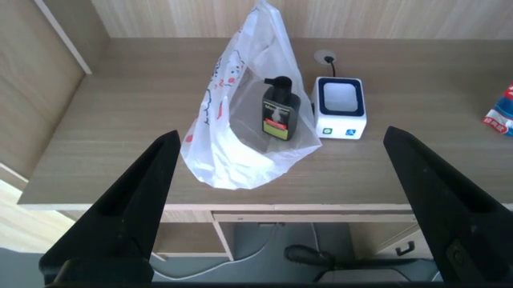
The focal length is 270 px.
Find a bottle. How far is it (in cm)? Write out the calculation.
Pixel: (280, 100)
Opposite edges: (262, 108), (299, 108)
Span in pixels = 299 − 262 = 37 px
Actual span ≈ 6.6 cm
Distance = focal length × actual span ÷ span in pixels = 270 × 6.6 ÷ 37 = 48.2 cm
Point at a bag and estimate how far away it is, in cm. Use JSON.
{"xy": [236, 157], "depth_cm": 40.0}
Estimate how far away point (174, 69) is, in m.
0.654
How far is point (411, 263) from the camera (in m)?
1.051
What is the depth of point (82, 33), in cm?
60.9
